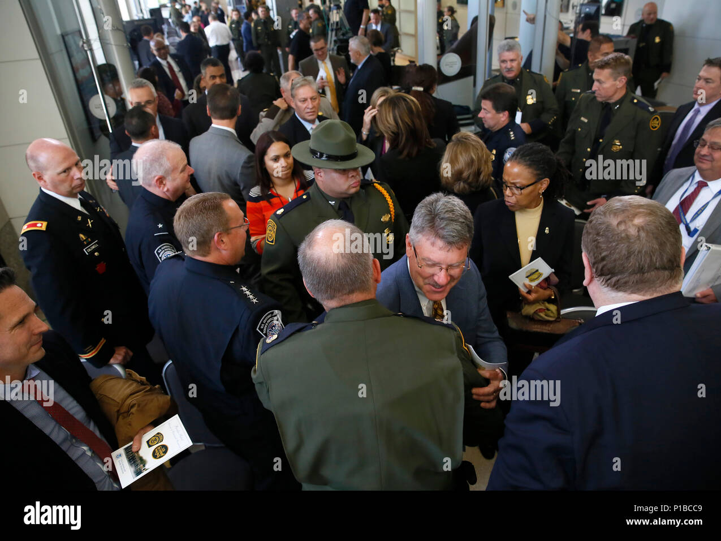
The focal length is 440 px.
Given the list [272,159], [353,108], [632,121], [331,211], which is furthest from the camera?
[353,108]

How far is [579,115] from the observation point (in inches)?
157

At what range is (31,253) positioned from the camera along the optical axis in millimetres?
2426

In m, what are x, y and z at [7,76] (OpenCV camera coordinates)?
(-3.13, -1.72, 3.88)

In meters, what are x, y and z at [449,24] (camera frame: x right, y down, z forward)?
(1.32, -3.67, 6.49)

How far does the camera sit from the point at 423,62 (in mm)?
6510

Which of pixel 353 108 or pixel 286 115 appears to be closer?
pixel 286 115

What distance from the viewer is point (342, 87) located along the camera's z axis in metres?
6.49

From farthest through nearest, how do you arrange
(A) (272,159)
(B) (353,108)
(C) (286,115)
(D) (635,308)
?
(B) (353,108) > (C) (286,115) > (A) (272,159) > (D) (635,308)

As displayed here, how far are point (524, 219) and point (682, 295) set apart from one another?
133 centimetres

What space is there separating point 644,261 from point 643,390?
392 mm

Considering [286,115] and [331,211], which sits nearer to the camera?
[331,211]

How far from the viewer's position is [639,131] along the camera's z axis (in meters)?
3.66

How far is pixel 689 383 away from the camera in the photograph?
4.04ft

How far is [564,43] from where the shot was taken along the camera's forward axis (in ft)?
20.4

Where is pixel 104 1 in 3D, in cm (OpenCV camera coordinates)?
(-347, -364, 592)

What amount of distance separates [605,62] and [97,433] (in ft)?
14.2

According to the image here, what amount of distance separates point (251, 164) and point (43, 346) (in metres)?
2.01

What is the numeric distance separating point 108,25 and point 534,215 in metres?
6.24

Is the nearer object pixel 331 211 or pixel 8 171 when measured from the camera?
pixel 331 211

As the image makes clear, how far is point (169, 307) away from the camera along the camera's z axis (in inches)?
81.0

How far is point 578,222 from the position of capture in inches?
123
